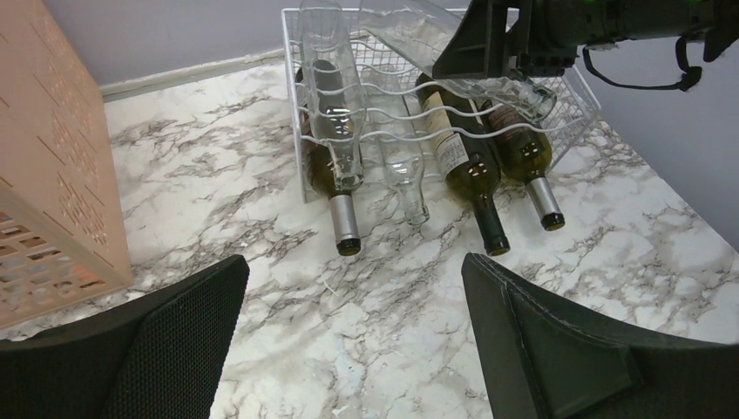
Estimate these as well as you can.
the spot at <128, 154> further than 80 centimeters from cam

Nope.

